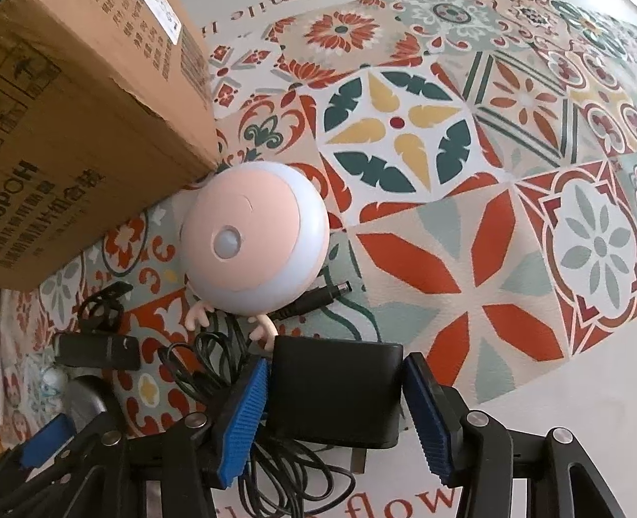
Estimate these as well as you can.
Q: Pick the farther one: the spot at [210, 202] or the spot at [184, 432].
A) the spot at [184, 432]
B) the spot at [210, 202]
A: B
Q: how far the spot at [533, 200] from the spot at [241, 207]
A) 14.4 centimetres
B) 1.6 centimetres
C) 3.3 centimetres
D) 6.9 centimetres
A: A
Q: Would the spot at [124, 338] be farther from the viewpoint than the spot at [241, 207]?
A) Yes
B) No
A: A
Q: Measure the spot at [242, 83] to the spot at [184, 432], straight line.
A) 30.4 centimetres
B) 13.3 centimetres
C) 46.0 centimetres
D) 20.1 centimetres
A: D
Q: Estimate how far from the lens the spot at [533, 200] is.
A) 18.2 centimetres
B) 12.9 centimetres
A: B
